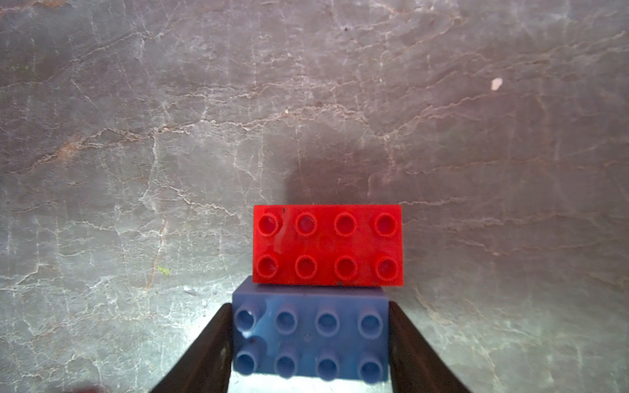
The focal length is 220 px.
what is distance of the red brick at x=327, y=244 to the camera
9.2 cm
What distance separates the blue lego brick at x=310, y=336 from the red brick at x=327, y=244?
3.3 cm
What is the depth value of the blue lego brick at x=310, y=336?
8.5 cm
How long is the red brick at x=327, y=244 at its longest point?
6.3 cm
